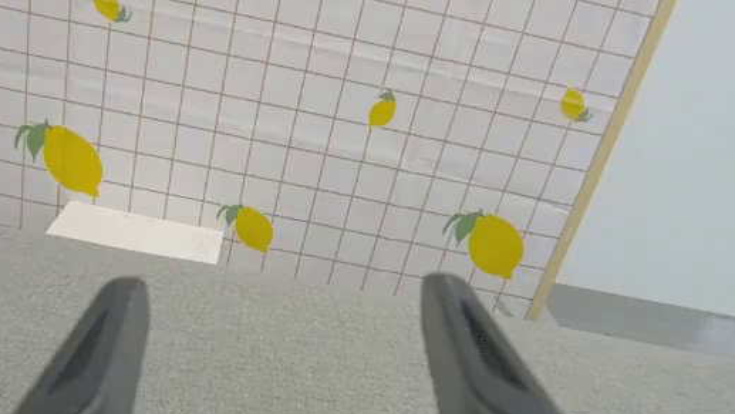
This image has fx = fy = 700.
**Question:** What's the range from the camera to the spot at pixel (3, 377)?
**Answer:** 28.5 cm

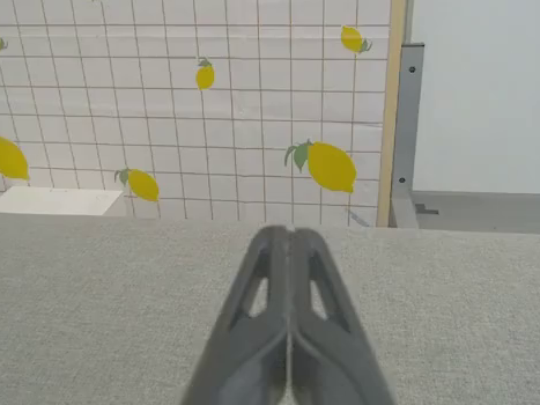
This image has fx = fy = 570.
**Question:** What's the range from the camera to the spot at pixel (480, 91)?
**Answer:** 101.8 cm

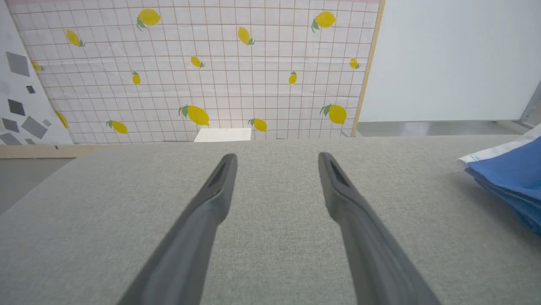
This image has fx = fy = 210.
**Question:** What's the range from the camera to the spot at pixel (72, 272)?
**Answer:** 17.6 cm

